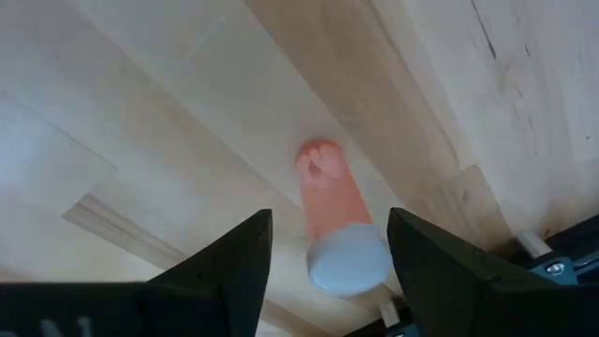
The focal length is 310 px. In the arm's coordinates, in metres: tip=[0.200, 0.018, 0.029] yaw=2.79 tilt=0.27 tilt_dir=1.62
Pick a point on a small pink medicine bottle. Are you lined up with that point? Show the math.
Small pink medicine bottle: pixel (326, 196)
Spot straight below the gripper: (331, 221)
Offset right in the image ≈ 0.000 m
Offset up in the image ≈ 0.004 m
Image right, in the arm's axes = (cos(yaw), sin(yaw)) = (cos(2.79), sin(2.79)) = (-0.939, 0.344)
Image up, in the arm's axes = (-sin(yaw), cos(yaw)) = (-0.344, -0.939)
Move = offset right × image right + offset up × image up = 0.000 × (-0.939, 0.344) + 0.004 × (-0.344, -0.939) = (-0.001, -0.004) m
Goal = tip + move = (0.200, 0.018) + (-0.001, -0.004) = (0.199, 0.014) m
Length of the move = √((-0.001)² + (-0.004)²) = 0.004 m
Lined up (within 0.02 m)? 0.004 < 0.02, so yes
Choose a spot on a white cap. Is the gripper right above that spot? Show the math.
White cap: pixel (348, 259)
Spot straight below the gripper: (331, 221)
Offset right in the image ≈ 0.002 m
Offset up in the image ≈ 0.004 m
Image right, in the arm's axes = (cos(yaw), sin(yaw)) = (cos(2.79), sin(2.79)) = (-0.939, 0.344)
Image up, in the arm's axes = (-sin(yaw), cos(yaw)) = (-0.344, -0.939)
Move = offset right × image right + offset up × image up = 0.002 × (-0.939, 0.344) + 0.004 × (-0.344, -0.939) = (-0.003, -0.003) m
Goal = tip + move = (0.200, 0.018) + (-0.003, -0.003) = (0.197, 0.015) m
Length of the move = √((-0.003)² + (-0.003)²) = 0.004 m
Lined up (within 0.02 m)? 0.004 < 0.02, so yes
